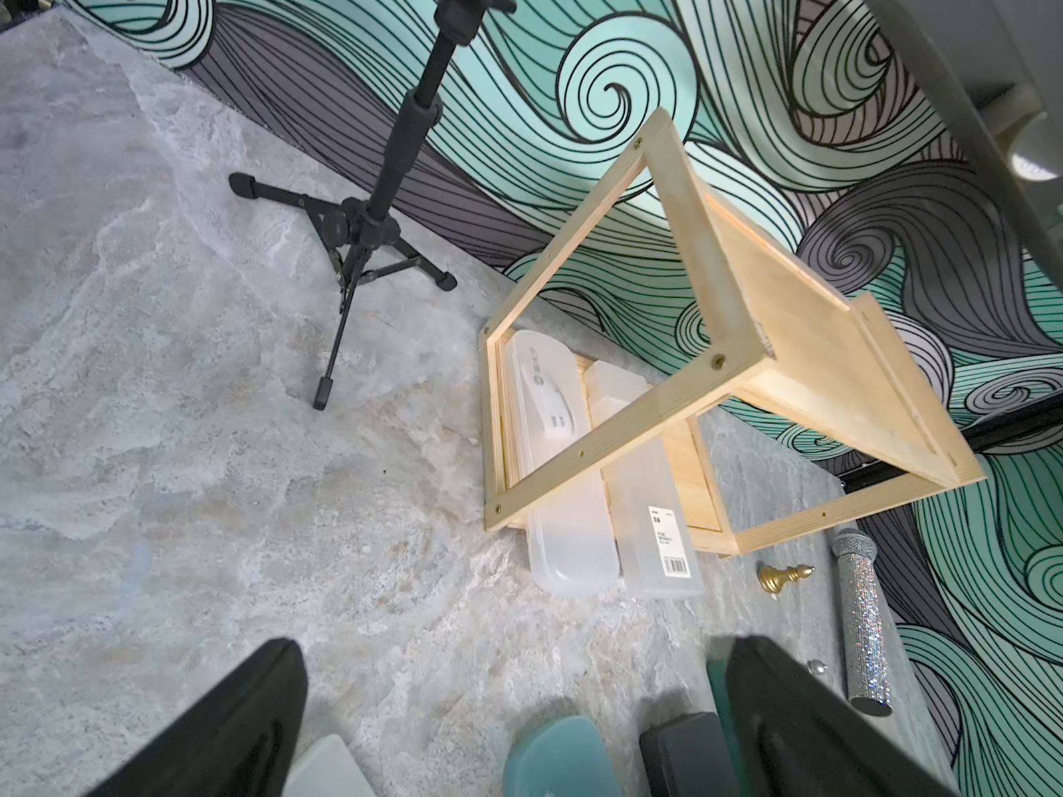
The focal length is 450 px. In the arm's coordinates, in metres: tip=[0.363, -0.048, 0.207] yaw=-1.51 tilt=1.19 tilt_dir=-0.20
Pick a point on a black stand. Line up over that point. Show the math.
Black stand: pixel (354, 225)
Going straight down, the gripper lands at: (307, 720)
Offset right in the picture ≈ -0.056 m, ignoring height (the point only appears right of the landing spot because of the viewpoint)
Offset up in the picture ≈ 0.260 m
Picture right, in the arm's axes = (cos(yaw), sin(yaw)) = (cos(-1.51), sin(-1.51)) = (0.061, -0.998)
Picture up, in the arm's axes = (-sin(yaw), cos(yaw)) = (0.998, 0.061)
Move = offset right · picture right + offset up · picture up = -0.056 · (0.061, -0.998) + 0.260 · (0.998, 0.061) = (0.256, 0.072) m
Target = tip + move = (0.363, -0.048) + (0.256, 0.072) = (0.619, 0.024) m
Distance to move = √(0.256² + 0.072²) = 0.266 m
Lined up before moving (within 0.02 m)? 0.266 ≥ 0.02, so no
